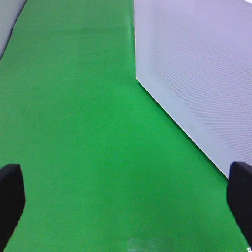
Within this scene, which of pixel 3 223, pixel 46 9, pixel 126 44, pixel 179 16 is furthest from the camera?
pixel 46 9

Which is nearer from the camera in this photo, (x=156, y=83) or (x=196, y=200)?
(x=196, y=200)

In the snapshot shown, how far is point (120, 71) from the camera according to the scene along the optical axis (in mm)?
596

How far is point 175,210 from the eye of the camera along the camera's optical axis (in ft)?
1.228

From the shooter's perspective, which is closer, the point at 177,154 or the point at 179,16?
the point at 179,16

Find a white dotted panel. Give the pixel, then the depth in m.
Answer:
[222,79], 0.316 m

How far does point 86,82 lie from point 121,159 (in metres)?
0.224

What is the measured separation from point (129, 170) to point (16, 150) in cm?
20.3

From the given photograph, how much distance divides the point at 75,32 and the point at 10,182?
0.689 m

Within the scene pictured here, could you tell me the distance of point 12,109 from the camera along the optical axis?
53.1 cm

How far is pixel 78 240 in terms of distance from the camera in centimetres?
35.6

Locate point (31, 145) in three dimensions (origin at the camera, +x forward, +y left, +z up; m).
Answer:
(0.466, 0.168, -0.035)

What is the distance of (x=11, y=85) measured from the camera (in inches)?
22.87

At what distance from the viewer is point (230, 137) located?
13.71 inches

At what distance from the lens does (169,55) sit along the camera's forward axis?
403 millimetres

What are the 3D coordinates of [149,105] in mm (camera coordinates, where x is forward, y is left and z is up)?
(517, -48, 42)

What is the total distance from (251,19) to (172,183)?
0.251 m

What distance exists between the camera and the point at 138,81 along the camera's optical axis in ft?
1.814
